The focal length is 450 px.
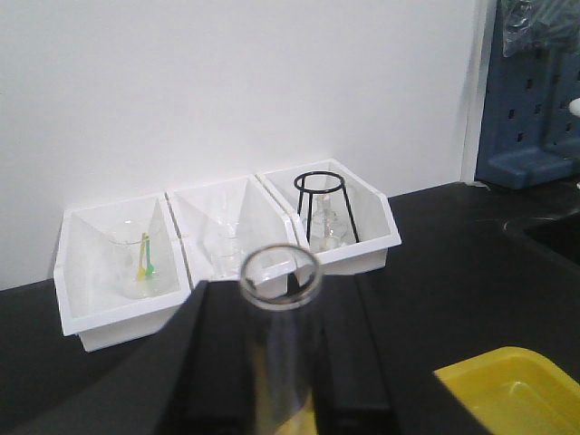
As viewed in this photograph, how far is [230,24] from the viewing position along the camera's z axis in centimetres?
69.8

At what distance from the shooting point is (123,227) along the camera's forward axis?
749mm

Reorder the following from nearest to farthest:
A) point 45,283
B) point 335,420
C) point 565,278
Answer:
point 335,420
point 565,278
point 45,283

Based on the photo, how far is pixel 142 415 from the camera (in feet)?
0.21

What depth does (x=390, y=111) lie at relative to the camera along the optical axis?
863 mm

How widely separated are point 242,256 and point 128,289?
0.605ft

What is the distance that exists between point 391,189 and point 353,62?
286mm

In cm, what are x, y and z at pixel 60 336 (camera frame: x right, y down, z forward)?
(-30.4, 19.3, 62.6)

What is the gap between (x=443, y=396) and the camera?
0.07 meters

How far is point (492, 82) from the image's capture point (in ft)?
2.92

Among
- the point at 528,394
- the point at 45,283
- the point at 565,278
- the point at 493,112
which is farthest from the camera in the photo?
the point at 493,112

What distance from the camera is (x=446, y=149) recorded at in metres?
0.95

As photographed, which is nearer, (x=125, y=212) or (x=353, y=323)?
(x=353, y=323)

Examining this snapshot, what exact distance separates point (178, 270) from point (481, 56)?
2.298ft

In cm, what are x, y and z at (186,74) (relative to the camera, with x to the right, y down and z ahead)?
(-14.6, -19.3, 70.4)

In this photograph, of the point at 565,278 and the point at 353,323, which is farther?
the point at 565,278

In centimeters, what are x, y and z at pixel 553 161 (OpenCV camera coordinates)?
(56.8, -7.5, 93.4)

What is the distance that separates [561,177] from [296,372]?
3.368 feet

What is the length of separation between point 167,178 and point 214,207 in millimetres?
98

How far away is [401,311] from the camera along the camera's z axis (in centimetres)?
62.3

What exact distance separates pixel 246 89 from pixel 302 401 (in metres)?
0.69

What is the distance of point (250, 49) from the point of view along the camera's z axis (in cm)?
72.3
